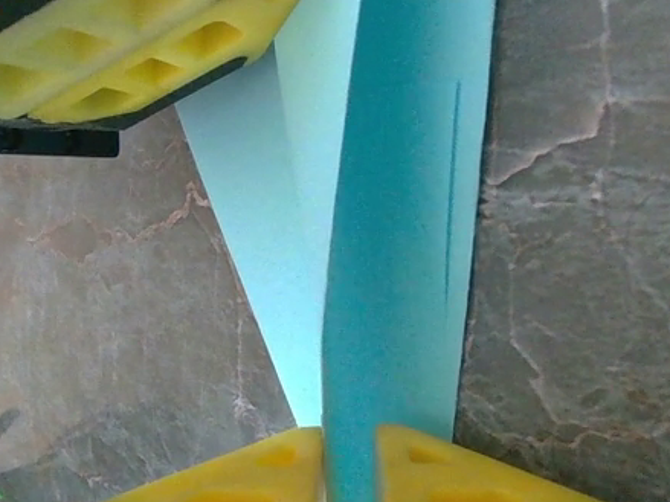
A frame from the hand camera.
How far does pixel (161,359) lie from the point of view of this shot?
167 mm from the camera.
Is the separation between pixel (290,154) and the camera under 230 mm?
yes
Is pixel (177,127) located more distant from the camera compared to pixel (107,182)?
no
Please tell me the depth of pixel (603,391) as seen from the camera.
74 mm from the camera.
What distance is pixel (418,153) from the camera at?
It's 88 mm away.
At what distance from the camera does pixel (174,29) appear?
Pixel (174,29) sits about 88 mm away.
